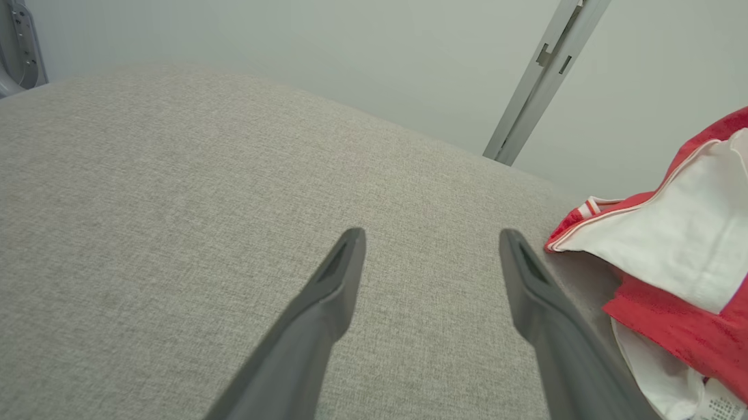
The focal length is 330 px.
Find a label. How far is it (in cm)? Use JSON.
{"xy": [718, 415], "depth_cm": 19.5}
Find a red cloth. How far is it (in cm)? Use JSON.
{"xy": [645, 309], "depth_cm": 22.3}
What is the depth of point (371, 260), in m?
0.222
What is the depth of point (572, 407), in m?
0.060
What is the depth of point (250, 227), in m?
0.209
